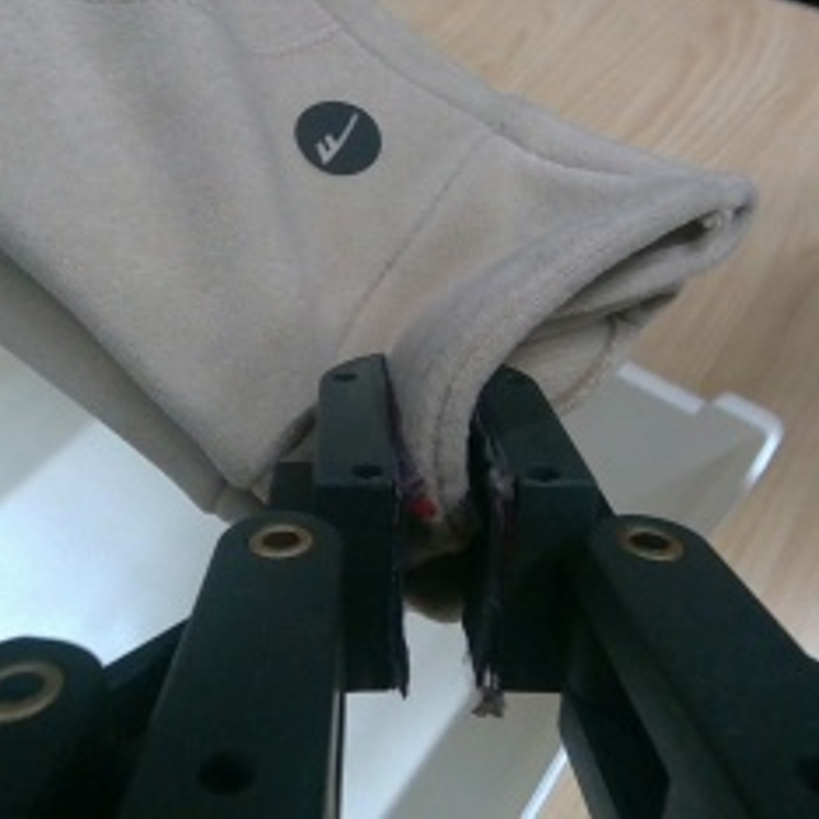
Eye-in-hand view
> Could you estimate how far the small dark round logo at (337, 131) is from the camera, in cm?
16.8 cm.
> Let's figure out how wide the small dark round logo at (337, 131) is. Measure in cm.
1.8 cm.
